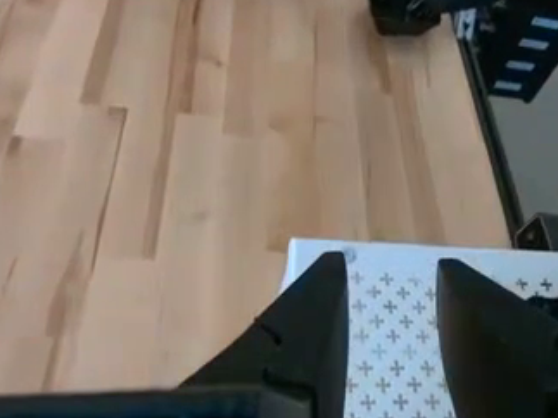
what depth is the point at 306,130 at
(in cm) 55 centimeters.
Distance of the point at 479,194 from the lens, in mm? 537 millimeters.
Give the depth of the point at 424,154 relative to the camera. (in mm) 556 millimeters.
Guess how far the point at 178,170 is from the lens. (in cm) 51 centimeters.
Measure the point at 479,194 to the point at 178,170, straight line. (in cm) 29 centimeters.
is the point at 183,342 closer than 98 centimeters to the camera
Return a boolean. True
